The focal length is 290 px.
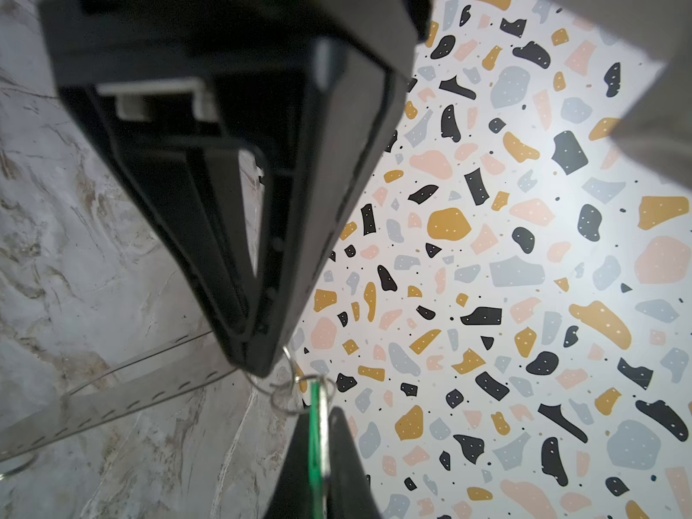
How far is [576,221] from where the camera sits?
0.454m

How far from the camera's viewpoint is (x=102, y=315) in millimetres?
266

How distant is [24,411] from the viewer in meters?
0.202

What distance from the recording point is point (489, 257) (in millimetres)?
487

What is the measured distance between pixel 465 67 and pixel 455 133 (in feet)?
0.341

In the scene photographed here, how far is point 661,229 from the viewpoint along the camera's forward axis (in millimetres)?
426

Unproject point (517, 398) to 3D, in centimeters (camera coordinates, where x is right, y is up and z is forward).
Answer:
(25.7, -19.7, 46.8)

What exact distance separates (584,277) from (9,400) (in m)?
0.646

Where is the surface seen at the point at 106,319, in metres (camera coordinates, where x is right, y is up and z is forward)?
(-0.238, -0.056, 0.268)

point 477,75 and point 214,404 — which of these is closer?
point 214,404

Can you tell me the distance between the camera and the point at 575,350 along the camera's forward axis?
44.9cm

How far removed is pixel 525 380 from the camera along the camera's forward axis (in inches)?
18.35

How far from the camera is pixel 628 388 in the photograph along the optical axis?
0.430 m

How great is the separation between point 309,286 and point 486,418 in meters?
0.515

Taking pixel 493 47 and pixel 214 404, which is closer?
pixel 214 404

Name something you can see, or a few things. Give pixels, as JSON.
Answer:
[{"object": "keyring", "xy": [115, 395]}]

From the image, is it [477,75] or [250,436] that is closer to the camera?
[250,436]

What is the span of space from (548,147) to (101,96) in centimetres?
55.7
